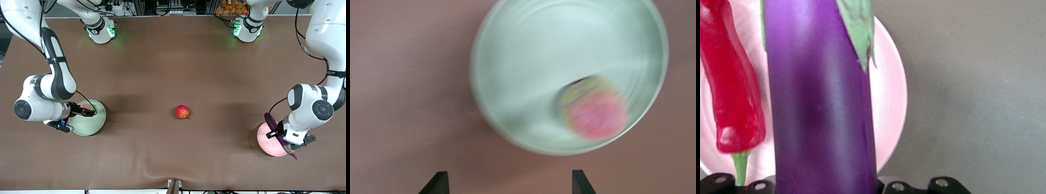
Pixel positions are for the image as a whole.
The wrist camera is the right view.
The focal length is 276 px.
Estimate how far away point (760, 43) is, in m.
0.254
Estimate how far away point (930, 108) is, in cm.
26.3
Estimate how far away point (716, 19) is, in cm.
20.6
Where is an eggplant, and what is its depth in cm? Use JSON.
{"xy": [818, 111], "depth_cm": 9.2}
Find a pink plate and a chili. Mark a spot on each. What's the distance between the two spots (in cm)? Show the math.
Pink plate: pixel (890, 89), depth ≈ 24.5 cm
Chili: pixel (730, 82), depth ≈ 21.7 cm
Offset in the image plane ≈ 13.0 cm
Depth offset = 24.5 − 21.7 = 2.8 cm
Total distance = √(offset in the image plane² + depth offset²) = √(13.0² + 2.8²) = 13.3 cm
